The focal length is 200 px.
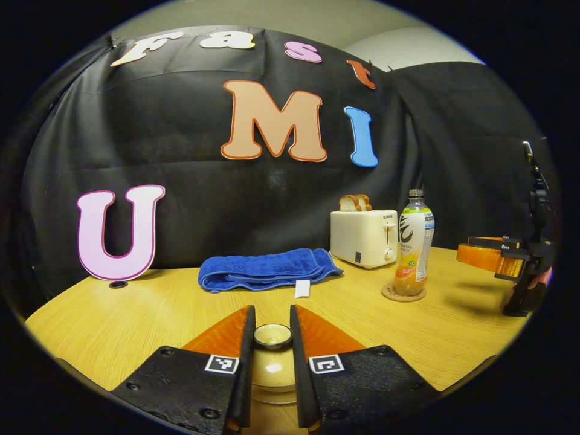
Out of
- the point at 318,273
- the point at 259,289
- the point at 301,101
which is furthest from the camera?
the point at 301,101

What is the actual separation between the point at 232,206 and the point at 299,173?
0.289m

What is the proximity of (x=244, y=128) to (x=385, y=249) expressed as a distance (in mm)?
626

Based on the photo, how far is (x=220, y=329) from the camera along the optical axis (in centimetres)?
10.0

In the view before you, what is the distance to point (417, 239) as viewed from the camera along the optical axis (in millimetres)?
295

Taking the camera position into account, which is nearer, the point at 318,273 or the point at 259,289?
the point at 259,289

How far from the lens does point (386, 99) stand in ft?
3.061

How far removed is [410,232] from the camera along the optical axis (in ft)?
0.991

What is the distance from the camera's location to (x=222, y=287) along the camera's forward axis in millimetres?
425

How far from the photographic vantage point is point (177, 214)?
57.0 centimetres

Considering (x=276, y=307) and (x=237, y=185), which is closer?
(x=276, y=307)

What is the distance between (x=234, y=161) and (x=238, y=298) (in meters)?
0.488

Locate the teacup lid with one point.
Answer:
(272, 335)

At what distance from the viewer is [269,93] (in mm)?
622

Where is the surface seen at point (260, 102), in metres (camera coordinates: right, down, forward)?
(-0.098, -0.481, 0.588)

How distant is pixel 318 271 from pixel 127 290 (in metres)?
0.523

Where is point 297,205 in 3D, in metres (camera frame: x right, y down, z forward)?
(0.029, -0.051, 0.736)

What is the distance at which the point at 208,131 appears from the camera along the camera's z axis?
55.9 cm
